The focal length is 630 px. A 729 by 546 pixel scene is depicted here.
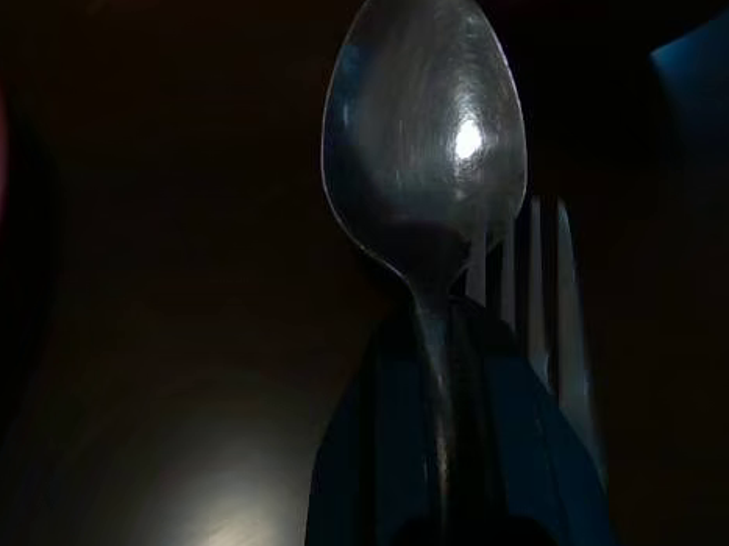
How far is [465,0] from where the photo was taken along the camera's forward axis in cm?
11.9

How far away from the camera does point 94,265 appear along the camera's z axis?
0.433 feet

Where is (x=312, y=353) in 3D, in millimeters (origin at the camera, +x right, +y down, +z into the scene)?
(-10, 15, 124)

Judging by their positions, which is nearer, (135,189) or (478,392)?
(478,392)

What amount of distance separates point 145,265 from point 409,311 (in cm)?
6.2

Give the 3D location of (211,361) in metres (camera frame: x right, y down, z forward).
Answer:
(-0.030, 0.017, 0.124)

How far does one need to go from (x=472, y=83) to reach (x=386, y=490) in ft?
0.253

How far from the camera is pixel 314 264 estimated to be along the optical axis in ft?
0.434

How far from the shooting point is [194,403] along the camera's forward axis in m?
0.121

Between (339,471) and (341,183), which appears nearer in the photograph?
(339,471)

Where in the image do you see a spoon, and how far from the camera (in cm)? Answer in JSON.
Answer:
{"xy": [425, 128], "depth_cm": 11.5}

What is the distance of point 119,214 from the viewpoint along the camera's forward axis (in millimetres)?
137

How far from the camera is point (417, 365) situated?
0.086 m

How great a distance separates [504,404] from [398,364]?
15mm

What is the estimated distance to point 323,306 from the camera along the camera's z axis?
12.8 centimetres

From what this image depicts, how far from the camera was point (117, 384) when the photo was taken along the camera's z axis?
0.122m

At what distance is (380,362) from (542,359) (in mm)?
41

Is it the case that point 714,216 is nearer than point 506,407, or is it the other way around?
point 506,407
